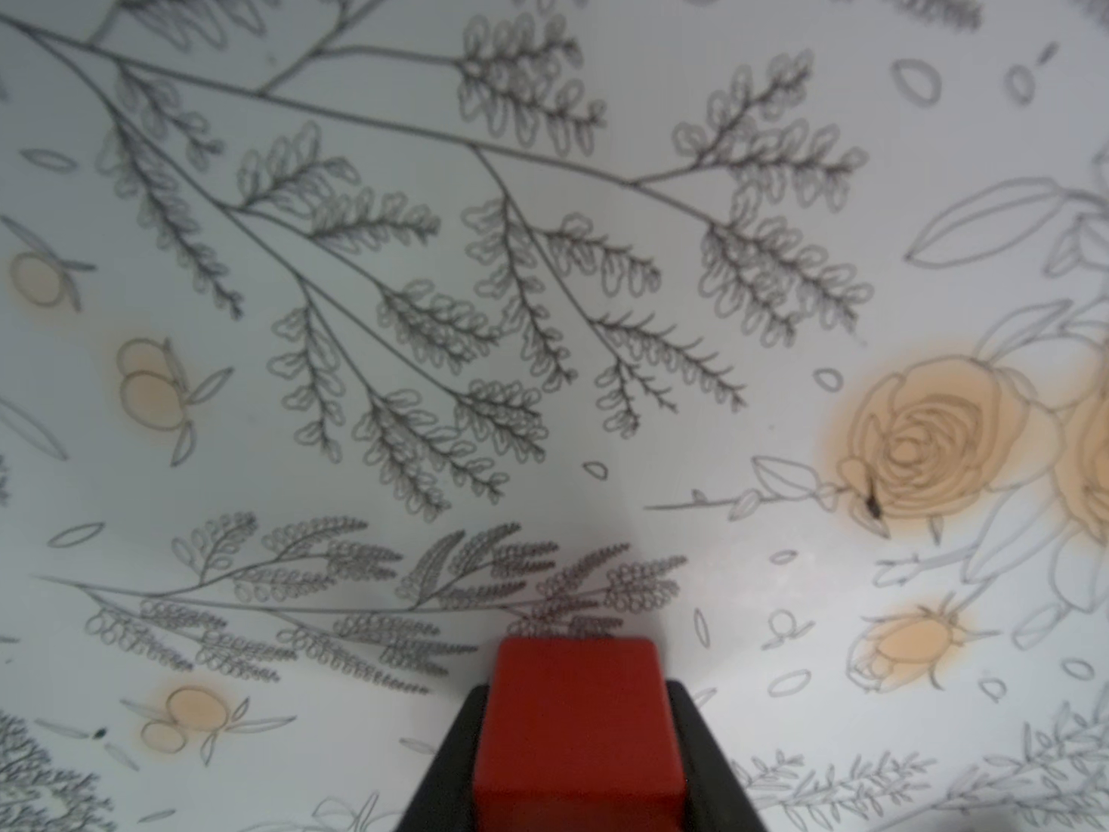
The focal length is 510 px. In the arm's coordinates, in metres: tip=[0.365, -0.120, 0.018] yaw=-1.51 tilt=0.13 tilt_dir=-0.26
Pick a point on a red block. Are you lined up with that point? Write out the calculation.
Red block: at (579, 788)
Where the gripper would land: (569, 707)
Gap right in the image ≈ 0.000 m
Gap up in the image ≈ 0.011 m, ignoring height (the point only appears below the landing spot because of the viewpoint)
Image right, in the arm's axes = (cos(yaw), sin(yaw)) = (cos(-1.51), sin(-1.51)) = (0.061, -0.998)
Image up, in the arm's axes = (-sin(yaw), cos(yaw)) = (0.998, 0.061)
Move = gap right * image right + gap up * image up = 0.000 * (0.061, -0.998) + 0.011 * (0.998, 0.061) = (0.011, 0.001) m
Target = tip + move = (0.365, -0.120) + (0.011, 0.001) = (0.376, -0.119) m
Distance to move = sqrt(0.011^2 + 0.001^2) = 0.011 m
Lined up (within 0.02 m)? 0.011 < 0.02, so yes
